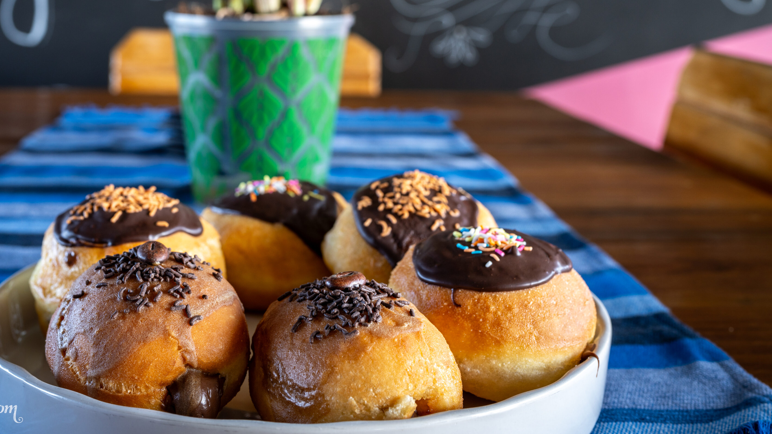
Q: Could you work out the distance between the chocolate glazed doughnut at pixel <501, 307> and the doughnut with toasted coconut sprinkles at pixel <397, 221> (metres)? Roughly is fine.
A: Around 0.07 meters
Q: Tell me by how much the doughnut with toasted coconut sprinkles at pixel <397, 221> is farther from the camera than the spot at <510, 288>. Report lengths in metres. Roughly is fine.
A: Around 0.06 meters
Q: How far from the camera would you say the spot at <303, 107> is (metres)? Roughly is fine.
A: Around 0.60 meters
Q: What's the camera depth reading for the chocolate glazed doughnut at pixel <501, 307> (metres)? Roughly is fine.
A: Around 0.36 meters
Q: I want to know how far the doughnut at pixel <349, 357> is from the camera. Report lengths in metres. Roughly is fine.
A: Around 0.32 meters
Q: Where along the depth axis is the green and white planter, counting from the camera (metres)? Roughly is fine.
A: Around 0.58 meters
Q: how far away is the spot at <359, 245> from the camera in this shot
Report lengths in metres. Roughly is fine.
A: Around 0.42 meters
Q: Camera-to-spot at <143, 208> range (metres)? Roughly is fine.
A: Around 0.41 meters
